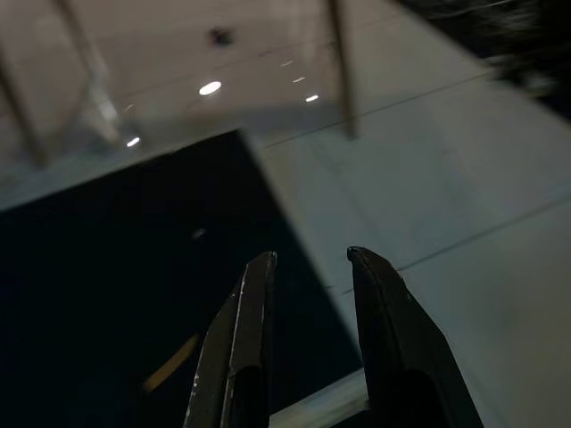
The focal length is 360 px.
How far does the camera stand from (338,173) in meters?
1.035

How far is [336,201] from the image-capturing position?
0.976m

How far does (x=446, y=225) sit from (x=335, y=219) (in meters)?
0.279

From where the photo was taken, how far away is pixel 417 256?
869mm

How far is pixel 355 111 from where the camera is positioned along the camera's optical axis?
1193mm

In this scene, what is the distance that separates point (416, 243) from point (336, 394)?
0.400 meters

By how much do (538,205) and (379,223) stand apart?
0.403m

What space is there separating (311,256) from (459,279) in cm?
34.3

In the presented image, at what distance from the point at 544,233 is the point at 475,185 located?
196 mm

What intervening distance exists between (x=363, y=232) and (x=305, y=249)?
154mm

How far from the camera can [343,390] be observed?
70.0cm

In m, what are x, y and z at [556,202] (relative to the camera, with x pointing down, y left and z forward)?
(-0.016, -0.684, 0.913)

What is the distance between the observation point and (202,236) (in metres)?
0.936

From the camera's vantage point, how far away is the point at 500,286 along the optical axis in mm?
818

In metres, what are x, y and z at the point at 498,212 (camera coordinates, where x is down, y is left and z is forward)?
(0.008, -0.538, 0.914)

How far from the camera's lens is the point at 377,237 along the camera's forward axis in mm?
904

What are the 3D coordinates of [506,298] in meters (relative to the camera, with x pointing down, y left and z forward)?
(0.199, -0.492, 0.804)

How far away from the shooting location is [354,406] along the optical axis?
688 mm
